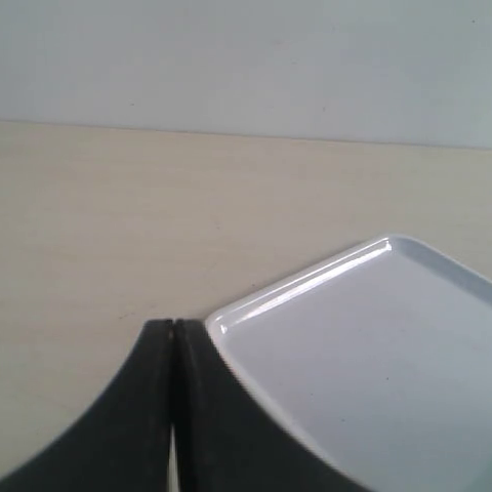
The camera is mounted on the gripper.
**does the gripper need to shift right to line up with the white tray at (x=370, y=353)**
yes

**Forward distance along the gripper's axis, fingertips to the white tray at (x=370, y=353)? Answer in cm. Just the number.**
21.4

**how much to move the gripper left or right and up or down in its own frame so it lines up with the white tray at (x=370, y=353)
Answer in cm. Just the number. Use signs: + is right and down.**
[14.3, 14.7]

